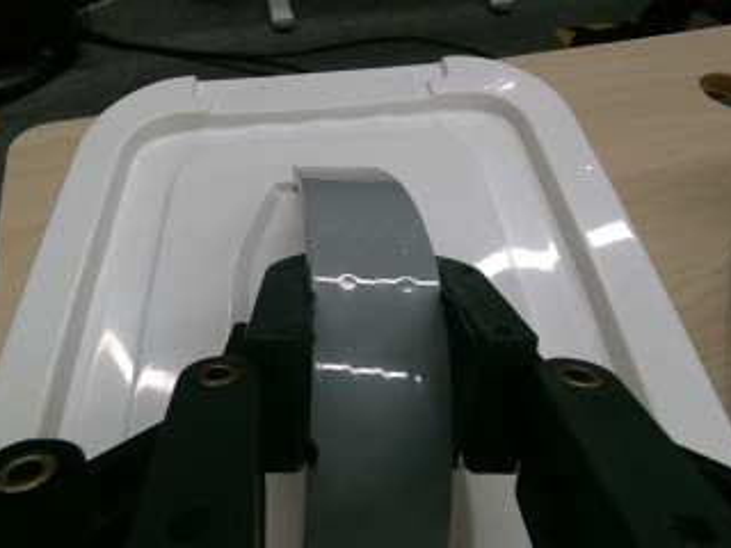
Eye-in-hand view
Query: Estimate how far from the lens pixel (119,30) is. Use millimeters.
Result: 1509 mm
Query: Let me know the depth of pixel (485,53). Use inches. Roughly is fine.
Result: 63 in
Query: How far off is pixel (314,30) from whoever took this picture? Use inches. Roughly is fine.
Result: 62 in
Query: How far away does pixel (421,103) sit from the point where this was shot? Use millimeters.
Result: 228 mm
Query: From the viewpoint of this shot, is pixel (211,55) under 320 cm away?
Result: Yes
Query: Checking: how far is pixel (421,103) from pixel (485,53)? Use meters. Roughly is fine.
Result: 1.53 m
